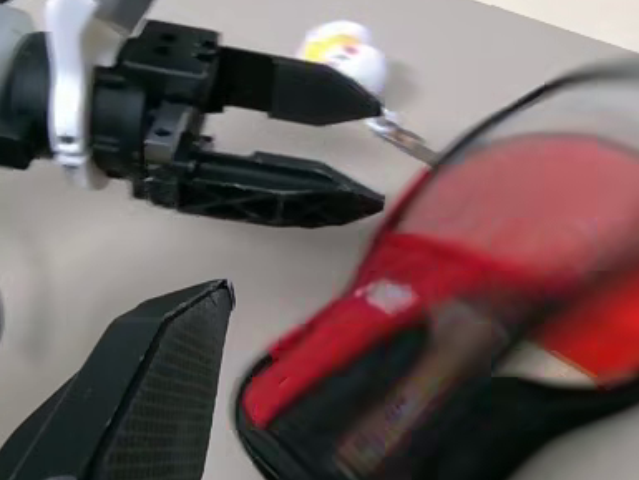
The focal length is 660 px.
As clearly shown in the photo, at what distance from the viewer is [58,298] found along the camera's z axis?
1.081 ft

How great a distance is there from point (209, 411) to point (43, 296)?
264mm

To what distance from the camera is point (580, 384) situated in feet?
0.921

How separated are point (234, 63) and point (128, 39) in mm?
49

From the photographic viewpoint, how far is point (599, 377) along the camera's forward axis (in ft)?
0.924

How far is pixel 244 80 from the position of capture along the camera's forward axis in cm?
30.4

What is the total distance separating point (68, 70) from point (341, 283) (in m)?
0.155

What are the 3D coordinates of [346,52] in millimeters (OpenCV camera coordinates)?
(18, -122, 425)

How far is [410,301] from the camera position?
0.287 m

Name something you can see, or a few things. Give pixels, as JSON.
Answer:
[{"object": "table tennis paddle", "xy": [601, 220]}]

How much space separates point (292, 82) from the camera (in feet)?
1.007

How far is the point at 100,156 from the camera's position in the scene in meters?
0.267

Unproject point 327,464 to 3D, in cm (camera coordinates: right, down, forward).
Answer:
(0.4, 9.0, 26.1)

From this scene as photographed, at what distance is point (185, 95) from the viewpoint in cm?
26.8

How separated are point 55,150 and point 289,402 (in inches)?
5.41

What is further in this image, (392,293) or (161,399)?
(392,293)

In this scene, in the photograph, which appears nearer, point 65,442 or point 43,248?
point 65,442
